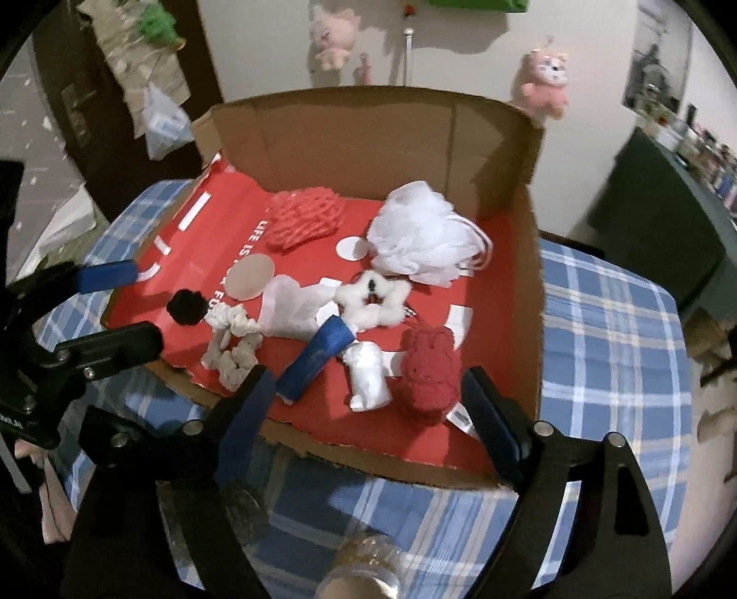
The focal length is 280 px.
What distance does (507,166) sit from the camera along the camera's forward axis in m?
0.230

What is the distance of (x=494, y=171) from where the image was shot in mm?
240

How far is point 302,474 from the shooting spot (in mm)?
172

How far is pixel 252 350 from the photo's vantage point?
8.16 inches

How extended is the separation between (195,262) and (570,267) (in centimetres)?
41.8

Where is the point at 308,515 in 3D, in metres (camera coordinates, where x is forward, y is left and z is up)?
(0.155, 0.041, -0.158)

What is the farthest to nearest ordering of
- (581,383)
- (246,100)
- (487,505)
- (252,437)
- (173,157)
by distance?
(173,157), (246,100), (581,383), (487,505), (252,437)

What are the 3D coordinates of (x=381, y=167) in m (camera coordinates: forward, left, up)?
(0.283, -0.017, 0.134)

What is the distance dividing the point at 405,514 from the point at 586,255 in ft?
1.082

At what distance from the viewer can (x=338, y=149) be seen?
0.906ft

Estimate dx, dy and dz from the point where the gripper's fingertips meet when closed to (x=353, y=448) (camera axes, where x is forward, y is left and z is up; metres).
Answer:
(0.043, 0.010, -0.068)

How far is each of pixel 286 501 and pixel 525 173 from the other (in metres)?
0.334

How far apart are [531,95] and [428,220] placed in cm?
88.8

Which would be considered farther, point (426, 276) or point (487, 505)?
point (426, 276)

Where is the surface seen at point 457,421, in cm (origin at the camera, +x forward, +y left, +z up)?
(16.5, -5.9, -8.3)

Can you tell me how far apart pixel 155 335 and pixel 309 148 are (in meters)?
0.261

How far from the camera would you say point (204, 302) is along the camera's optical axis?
0.244m

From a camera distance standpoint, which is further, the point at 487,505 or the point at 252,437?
the point at 487,505

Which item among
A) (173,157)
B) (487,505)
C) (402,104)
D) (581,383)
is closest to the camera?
(487,505)

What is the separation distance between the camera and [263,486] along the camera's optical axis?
0.546 ft

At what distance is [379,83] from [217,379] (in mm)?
1138

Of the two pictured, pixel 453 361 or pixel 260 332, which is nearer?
pixel 453 361

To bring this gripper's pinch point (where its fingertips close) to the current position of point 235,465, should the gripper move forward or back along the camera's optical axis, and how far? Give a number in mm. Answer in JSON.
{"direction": "back", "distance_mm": 59}

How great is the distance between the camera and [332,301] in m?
0.246

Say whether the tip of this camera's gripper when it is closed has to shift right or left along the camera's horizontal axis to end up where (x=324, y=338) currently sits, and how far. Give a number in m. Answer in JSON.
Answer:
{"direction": "left", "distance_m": 0.032}

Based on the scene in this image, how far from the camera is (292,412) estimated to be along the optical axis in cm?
19.6

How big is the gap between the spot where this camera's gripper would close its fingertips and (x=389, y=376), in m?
0.086
